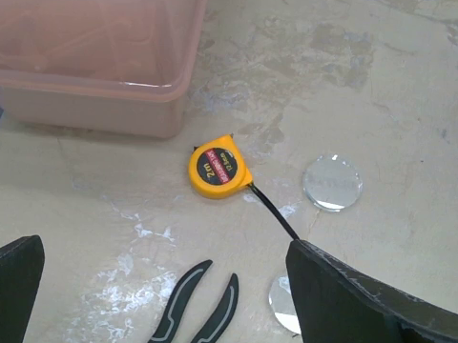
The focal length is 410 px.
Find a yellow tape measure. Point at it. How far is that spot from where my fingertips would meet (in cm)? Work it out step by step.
Where the fingertips would meet: pixel (164, 246), depth: about 14.8 cm
Yellow tape measure: pixel (219, 175), depth: about 40.8 cm
Ahead = object depth - fingertip depth = 40.8 - 14.8 = 26.0 cm
Right of the fingertips: about 4.2 cm
Down from the fingertips: about -2.7 cm
Straight-line distance = sqrt(ahead^2 + right^2 + down^2) = sqrt(26.0^2 + 4.2^2 + (-2.7)^2) = 26.5 cm
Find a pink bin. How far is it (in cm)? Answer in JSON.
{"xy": [62, 26], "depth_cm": 28.8}
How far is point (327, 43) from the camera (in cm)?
47.9
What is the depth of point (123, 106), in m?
0.369
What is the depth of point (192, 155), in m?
0.417
